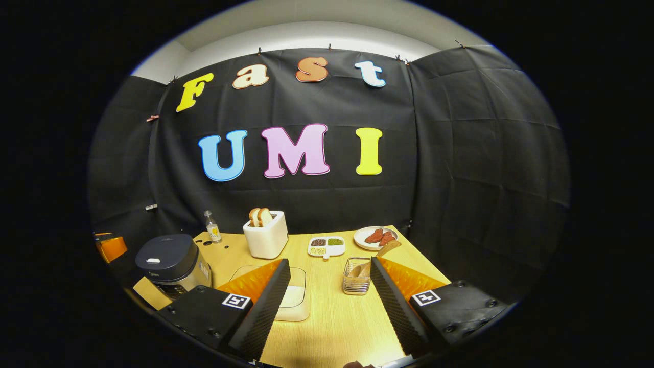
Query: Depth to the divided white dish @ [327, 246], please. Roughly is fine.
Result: about 66 centimeters
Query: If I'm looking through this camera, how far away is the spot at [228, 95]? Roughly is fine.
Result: about 69 centimeters
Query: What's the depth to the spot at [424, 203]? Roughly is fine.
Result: about 96 centimeters
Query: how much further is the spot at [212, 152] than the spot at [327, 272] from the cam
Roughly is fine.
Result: about 24 centimeters
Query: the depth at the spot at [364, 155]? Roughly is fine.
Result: about 92 centimeters
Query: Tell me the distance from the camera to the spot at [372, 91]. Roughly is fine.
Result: about 88 centimeters
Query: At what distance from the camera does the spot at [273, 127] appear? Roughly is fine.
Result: about 79 centimeters
